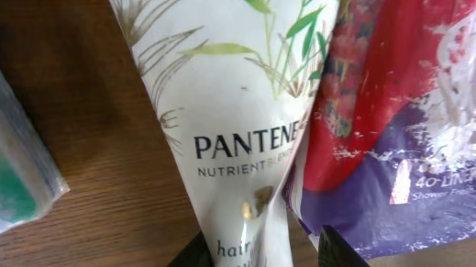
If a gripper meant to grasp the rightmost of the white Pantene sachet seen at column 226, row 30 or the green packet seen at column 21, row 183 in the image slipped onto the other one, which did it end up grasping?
the green packet
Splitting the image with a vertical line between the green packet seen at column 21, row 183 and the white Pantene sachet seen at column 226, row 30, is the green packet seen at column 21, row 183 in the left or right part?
left
